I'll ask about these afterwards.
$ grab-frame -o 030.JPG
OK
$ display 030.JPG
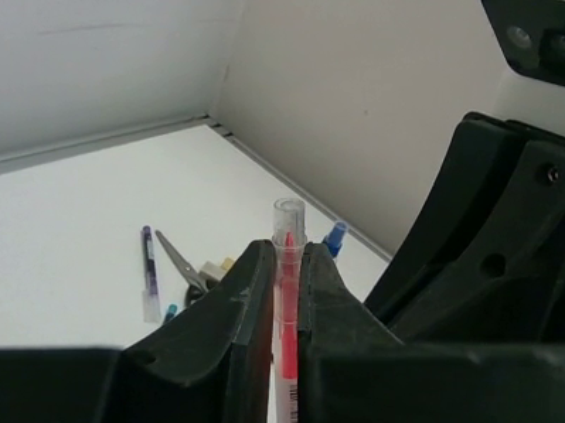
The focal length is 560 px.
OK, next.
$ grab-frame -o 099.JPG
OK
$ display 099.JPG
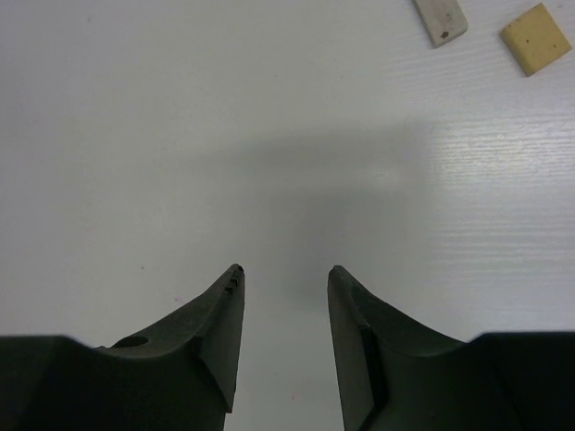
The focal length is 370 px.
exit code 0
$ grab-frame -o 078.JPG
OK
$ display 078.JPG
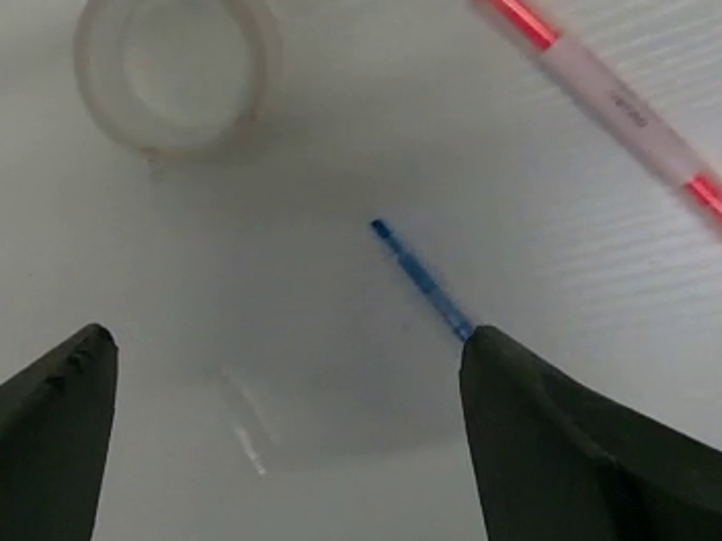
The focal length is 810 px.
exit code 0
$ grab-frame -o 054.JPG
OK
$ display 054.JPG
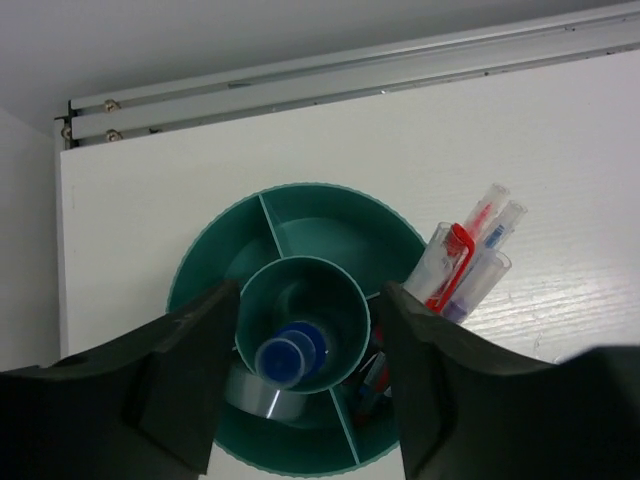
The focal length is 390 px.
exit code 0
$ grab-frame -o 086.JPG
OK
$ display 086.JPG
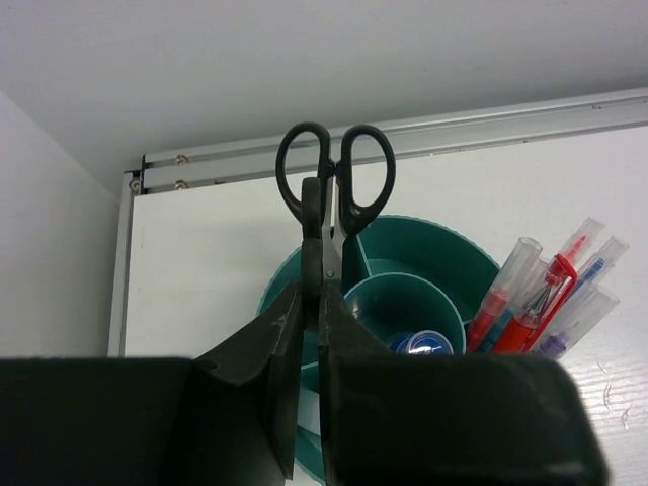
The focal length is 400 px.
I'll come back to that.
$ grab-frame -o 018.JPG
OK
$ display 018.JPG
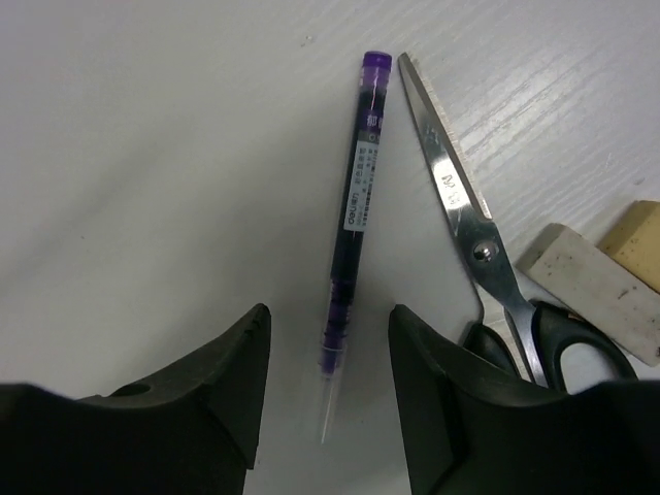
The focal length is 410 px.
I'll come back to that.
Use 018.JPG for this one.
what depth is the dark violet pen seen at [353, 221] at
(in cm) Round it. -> roughly 14 cm
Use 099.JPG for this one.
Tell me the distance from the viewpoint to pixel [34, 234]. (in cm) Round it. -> roughly 37 cm
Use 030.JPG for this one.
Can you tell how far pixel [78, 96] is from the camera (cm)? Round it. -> roughly 78 cm
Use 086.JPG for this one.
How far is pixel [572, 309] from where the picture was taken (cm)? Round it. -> roughly 17 cm
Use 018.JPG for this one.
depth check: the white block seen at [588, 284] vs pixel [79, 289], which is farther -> pixel [79, 289]
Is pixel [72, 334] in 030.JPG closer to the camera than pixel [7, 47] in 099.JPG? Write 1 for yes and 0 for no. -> 0
